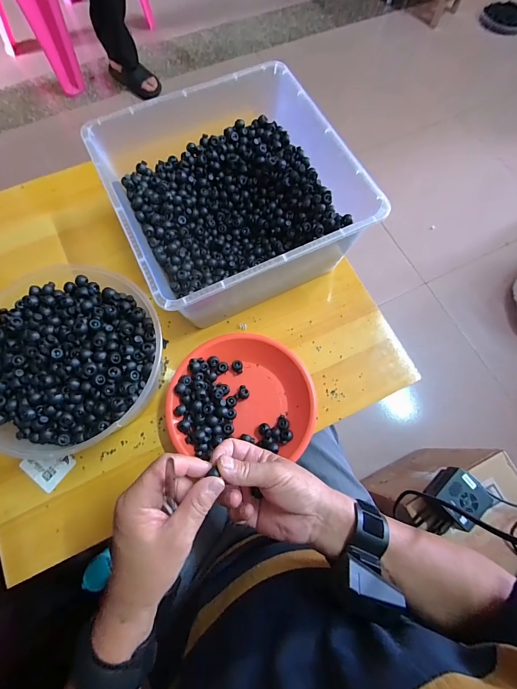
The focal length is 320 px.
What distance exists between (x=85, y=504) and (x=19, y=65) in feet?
5.762

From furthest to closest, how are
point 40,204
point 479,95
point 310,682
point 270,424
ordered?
1. point 479,95
2. point 40,204
3. point 270,424
4. point 310,682

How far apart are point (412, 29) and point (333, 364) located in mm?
1645

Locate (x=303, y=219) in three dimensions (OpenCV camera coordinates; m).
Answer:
(0.065, -0.182, 0.465)

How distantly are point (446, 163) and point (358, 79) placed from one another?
720mm

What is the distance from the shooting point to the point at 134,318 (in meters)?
0.400

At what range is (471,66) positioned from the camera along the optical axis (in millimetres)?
1288

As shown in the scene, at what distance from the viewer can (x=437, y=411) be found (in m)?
0.946

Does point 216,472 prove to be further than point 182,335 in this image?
No

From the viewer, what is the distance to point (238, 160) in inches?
19.25

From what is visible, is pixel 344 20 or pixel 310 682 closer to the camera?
pixel 310 682

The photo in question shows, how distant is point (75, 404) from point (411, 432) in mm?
914

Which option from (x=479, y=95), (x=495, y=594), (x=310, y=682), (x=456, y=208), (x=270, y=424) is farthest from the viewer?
(x=479, y=95)

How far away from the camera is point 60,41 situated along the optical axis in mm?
1074

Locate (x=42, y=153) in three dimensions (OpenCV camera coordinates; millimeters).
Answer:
(-824, -728, 1218)

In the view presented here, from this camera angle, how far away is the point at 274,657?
9.91 inches

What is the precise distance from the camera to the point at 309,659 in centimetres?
24.5

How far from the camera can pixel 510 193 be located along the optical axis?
988 mm

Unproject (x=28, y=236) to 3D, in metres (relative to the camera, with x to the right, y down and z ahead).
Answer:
(-0.377, -0.178, 0.523)

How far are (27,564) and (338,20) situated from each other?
1.938 m

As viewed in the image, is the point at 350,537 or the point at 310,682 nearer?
the point at 310,682

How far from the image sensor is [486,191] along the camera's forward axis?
98.0 cm

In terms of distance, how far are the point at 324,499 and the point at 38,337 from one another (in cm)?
36.9
